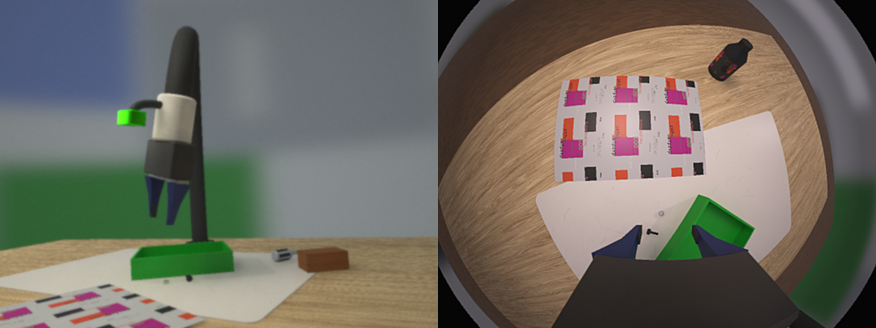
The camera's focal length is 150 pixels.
Give me the range from the camera to the bolt at column 650, row 231. (in cm) Tell me briefly. Answer: Close to 25.6 cm.
Work out how far the tray at column 709, row 224 is from the camera's viewpoint. (in cm) Tell me briefly. Answer: Close to 28.9 cm.
Estimate the camera's range to the bottle at column 730, row 60. (in cm) Tell me briefly. Answer: About 23.4 cm from the camera.
Pick the farther one: pixel column 769, row 267 or pixel column 621, row 9. Tell me briefly. Answer: Probably pixel column 621, row 9.
Find the distance between pixel column 682, row 49 and the camera. (in cm) Tell me briefly. Answer: Approximately 29.9 cm.
Which of the two, pixel column 776, row 84 or pixel column 612, row 98, is further from the camera? Answer in a sentence. Answer: I'd go with pixel column 776, row 84.
Depth reading at pixel column 559, row 300, in cm? Tell me briefly. Answer: Looks like 21.3 cm.
